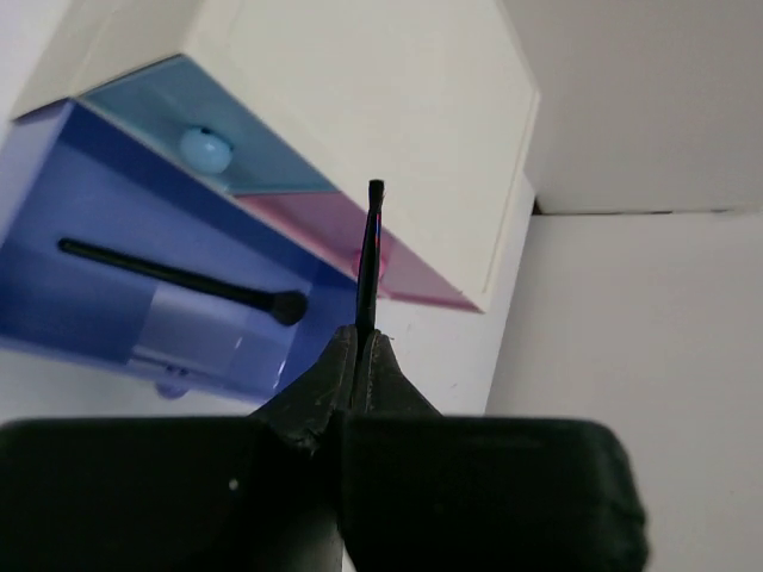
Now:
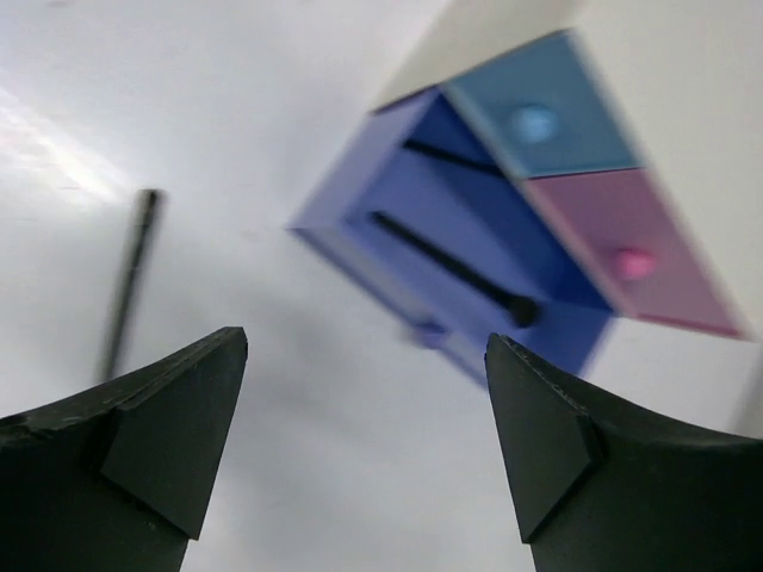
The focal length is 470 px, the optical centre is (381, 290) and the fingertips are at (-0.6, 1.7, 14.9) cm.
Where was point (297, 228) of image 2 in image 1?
out of view
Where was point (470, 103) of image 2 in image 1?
[120, 120]
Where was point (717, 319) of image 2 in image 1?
[451, 298]
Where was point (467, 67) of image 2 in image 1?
[98, 82]
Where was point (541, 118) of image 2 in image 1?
[212, 143]
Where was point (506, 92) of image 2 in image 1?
[158, 111]
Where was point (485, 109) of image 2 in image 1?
[146, 126]
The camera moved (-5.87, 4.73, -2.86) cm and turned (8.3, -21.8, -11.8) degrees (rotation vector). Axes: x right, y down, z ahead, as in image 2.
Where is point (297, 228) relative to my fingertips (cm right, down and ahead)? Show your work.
Match in image 1: out of view, so can't triangulate
Depth ≈ 27.9 cm
Right of the camera = (x - centre x) × depth / focal length = (297 - 381) × 27.9 / 470 = -5.0 cm
Down from the camera = (y - centre y) × depth / focal length = (228 - 290) × 27.9 / 470 = -3.7 cm
From the fingertips = (right, down, depth) - fingertips = (-5.0, -3.7, 27.9) - (-0.6, 1.7, 14.9) = (-4.4, -5.4, 13.0) cm
Between the fingers? no
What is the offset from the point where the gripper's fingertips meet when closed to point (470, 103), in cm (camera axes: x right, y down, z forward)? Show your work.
Match in image 1: (120, 120)
Lens distortion: small
Corrected for the turn = (120, 120) rotated by (-8.3, 21.8, 11.8) degrees = (353, 182)
Disparity in x = 353 - 470 = -117 px
Pixels from centre = 353 - 381 = -28 px
Depth = (focal length × move right - pixels from centre × move ahead) / disparity = (470 × (-5.87) - (-28) × (-2.86)) / (-117) = (-2758.9 - 80.08) / (-117) = -2838.98 / (-117) = 24.3 cm
Right of the camera = (x - centre x) × depth / focal length = (470 - 381) × 24.3 / 470 = 4.6 cm
Down from the camera = (y - centre y) × depth / focal length = (103 - 290) × 24.3 / 470 = -9.7 cm
From the fingertips = (right, down, depth) - fingertips = (4.6, -9.7, 24.3) - (-0.6, 1.7, 14.9) = (5.2, -11.4, 9.4) cm
Between the fingers? no
